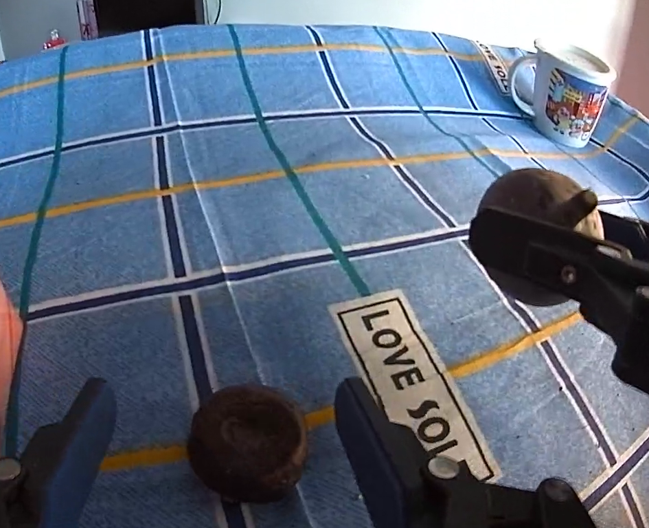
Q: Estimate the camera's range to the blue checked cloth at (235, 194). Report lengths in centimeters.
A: 24 cm
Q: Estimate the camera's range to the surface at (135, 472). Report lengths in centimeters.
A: 12 cm
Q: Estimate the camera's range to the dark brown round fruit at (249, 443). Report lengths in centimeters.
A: 11 cm
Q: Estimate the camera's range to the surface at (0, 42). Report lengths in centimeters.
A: 278 cm
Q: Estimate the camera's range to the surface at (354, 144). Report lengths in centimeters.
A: 30 cm
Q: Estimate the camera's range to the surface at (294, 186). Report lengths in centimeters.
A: 25 cm
